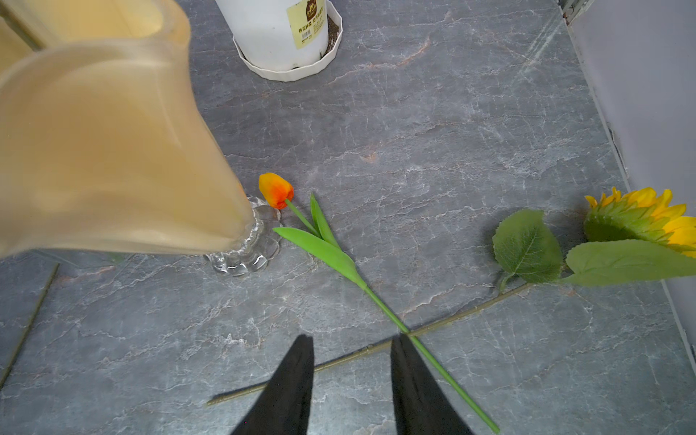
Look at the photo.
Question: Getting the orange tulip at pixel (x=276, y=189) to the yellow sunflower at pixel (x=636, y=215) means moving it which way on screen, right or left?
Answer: right

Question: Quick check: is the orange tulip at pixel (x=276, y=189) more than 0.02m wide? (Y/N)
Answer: Y

